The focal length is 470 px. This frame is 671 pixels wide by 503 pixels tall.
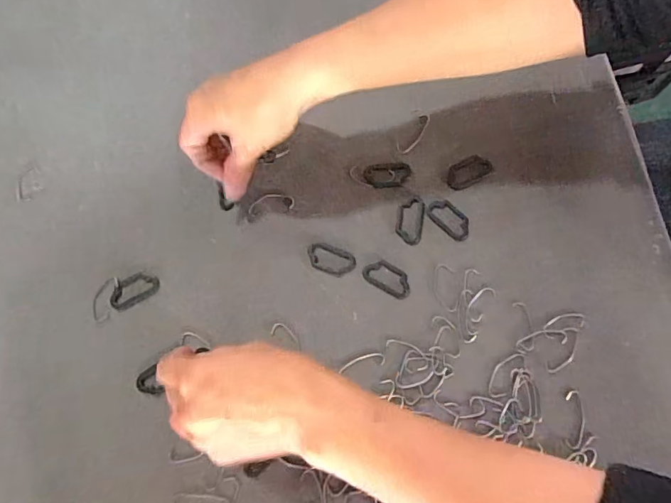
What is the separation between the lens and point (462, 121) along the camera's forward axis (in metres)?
0.378

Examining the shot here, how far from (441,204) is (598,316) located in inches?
5.82

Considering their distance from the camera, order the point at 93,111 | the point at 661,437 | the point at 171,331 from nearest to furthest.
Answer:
the point at 661,437, the point at 171,331, the point at 93,111

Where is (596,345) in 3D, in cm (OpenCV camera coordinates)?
(19.6, 7.1, 33.1)

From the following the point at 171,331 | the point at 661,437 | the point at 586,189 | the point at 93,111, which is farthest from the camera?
the point at 93,111

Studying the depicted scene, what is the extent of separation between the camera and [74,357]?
1.329 ft

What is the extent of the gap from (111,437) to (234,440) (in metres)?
0.150

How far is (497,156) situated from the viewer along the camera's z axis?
0.368 m

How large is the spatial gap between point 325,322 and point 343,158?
13.2cm

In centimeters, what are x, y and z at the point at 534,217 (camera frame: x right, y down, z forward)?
(15.8, -2.7, 35.2)

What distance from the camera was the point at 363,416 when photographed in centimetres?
26.7

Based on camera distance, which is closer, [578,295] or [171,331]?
[578,295]

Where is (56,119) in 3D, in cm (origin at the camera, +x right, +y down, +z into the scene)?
(-23.4, -11.5, 44.3)

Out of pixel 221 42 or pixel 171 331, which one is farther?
pixel 221 42

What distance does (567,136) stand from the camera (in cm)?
36.1

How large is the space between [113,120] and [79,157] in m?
0.041

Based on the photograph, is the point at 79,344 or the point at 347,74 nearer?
the point at 347,74

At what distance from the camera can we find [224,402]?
0.939 ft

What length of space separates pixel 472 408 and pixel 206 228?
0.252 m

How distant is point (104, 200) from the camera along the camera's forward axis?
42.6 centimetres

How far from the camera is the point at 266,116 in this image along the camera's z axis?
326mm

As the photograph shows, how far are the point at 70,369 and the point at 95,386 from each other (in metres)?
0.024

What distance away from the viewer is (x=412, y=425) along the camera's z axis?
26.1 centimetres
